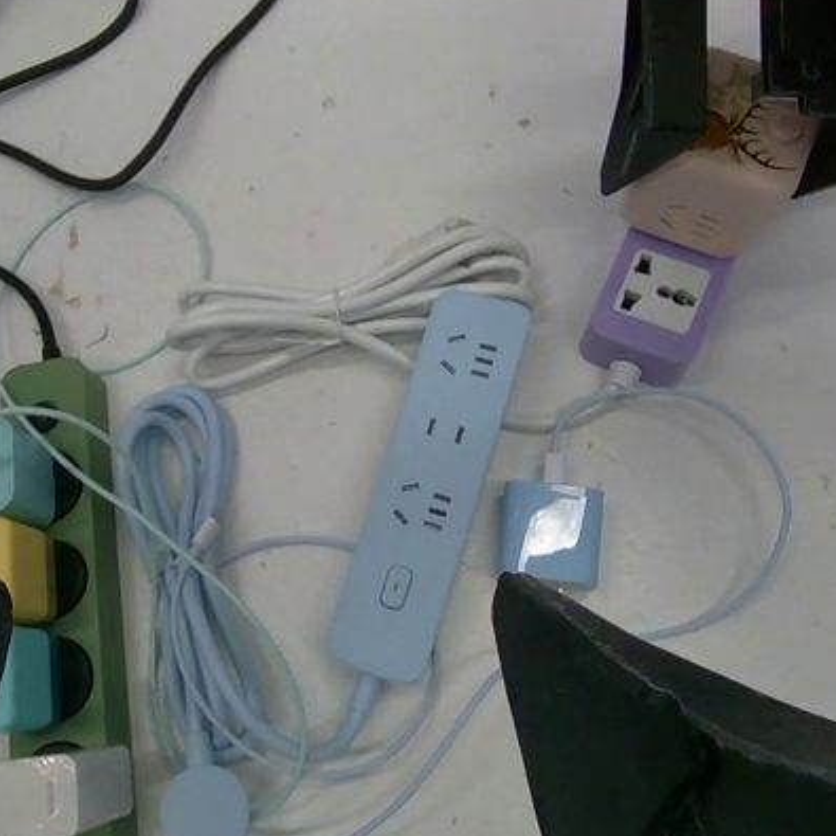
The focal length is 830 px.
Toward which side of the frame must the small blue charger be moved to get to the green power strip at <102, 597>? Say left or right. Left.
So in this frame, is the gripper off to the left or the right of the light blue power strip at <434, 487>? Left.
